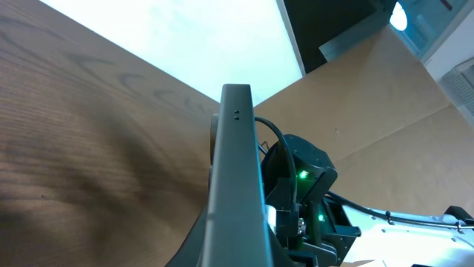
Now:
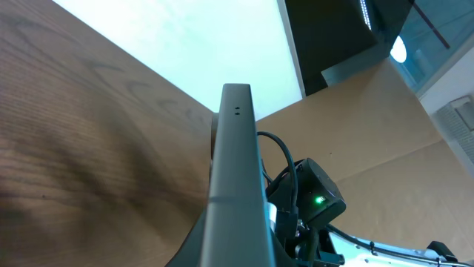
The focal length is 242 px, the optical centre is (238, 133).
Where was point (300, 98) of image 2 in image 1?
[300, 76]
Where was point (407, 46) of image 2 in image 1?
[407, 12]
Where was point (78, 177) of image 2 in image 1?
[78, 174]
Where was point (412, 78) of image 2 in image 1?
[415, 45]
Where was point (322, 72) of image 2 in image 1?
[320, 47]
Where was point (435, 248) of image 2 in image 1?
[453, 213]
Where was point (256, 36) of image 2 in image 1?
[248, 15]
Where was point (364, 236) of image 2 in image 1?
[378, 207]
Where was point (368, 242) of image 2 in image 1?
[384, 212]
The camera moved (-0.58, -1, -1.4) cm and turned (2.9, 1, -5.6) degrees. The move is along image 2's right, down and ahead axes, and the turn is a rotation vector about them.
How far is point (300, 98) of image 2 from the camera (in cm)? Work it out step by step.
Same point in image 1: (300, 76)
Lens distortion: small
Corrected for the turn = (300, 76) rotated by (-2.9, -1, 5.6) degrees = (300, 95)
Shift in y = 95 - 98 = -3 px, too small to triangulate
Estimated depth ≈ 115.8 cm
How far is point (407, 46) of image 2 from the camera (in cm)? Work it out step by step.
Same point in image 1: (407, 12)
Lens distortion: small
Corrected for the turn = (407, 12) rotated by (-2.9, -1, 5.6) degrees = (407, 44)
Shift in y = 44 - 46 = -2 px, too small to triangulate
Estimated depth ≈ 311.1 cm
